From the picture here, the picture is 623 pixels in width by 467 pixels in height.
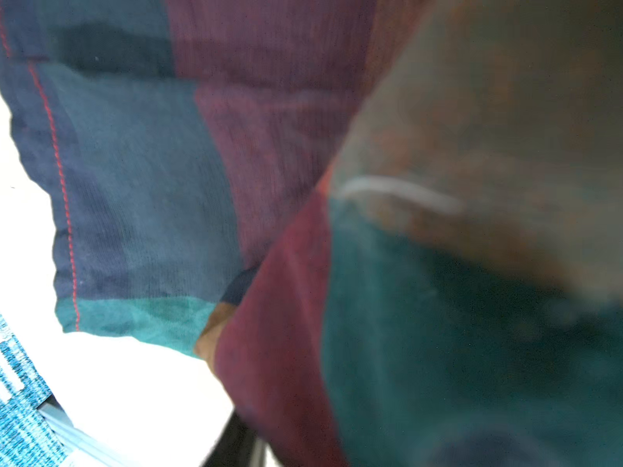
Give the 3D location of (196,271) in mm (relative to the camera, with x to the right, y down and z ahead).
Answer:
(-41, 12, 90)

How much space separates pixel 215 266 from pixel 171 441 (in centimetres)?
20.6

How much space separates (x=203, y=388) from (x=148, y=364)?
43mm

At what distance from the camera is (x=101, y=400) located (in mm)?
226

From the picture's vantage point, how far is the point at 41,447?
1.113ft

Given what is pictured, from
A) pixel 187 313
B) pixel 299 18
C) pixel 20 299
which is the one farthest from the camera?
pixel 20 299

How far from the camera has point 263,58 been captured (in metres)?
0.06

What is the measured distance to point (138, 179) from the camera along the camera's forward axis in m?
0.07

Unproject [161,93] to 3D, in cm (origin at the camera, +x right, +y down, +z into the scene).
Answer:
(-3.9, -3.4, 6.4)

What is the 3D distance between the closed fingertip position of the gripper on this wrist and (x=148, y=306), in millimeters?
60

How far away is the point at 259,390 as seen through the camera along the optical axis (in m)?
0.07

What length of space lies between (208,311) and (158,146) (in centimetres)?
5.9

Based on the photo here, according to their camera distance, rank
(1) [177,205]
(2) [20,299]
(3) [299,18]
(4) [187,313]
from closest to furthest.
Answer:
(3) [299,18] < (1) [177,205] < (4) [187,313] < (2) [20,299]

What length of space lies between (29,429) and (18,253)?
1.091 feet

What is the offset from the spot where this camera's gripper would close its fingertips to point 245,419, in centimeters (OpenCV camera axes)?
(-0.9, -0.5, -2.9)

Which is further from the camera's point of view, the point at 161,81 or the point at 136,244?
the point at 136,244

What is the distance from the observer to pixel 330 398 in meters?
0.06

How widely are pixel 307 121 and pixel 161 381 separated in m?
0.19

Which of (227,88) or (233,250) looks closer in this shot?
(227,88)

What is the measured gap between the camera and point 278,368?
0.07m

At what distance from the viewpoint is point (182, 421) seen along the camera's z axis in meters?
0.18

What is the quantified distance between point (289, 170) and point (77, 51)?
0.07 m

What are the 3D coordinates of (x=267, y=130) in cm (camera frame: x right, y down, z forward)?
(-1.1, -2.4, 6.4)

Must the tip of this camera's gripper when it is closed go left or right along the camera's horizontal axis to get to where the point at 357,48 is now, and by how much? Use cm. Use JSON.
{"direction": "right", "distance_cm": 1.7}

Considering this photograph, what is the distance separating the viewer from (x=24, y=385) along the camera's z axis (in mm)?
312

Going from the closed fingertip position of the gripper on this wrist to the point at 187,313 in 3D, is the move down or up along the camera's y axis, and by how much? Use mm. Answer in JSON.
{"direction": "up", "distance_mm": 19}

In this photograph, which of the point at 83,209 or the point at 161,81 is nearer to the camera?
the point at 161,81
